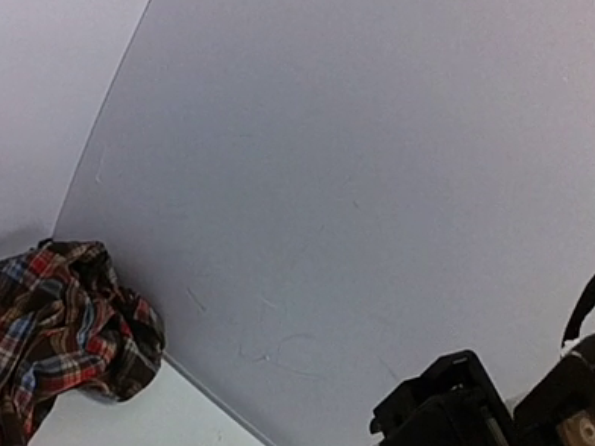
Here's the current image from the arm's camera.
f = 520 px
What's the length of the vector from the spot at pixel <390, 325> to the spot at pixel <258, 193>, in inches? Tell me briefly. From the spot at pixel <390, 325> to the spot at pixel <258, 193> it is 9.9in.
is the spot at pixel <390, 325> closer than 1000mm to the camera yes
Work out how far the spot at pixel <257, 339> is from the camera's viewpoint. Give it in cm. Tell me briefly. Measured from the camera, the spot at pixel <257, 339> is 75.6cm away.
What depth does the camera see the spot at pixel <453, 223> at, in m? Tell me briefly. The spot at pixel <453, 223> has a depth from the camera of 0.612m.
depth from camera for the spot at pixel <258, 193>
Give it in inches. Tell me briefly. From where the picture was taken, the spot at pixel <258, 193> is about 27.8in away.
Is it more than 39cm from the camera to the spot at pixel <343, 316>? yes
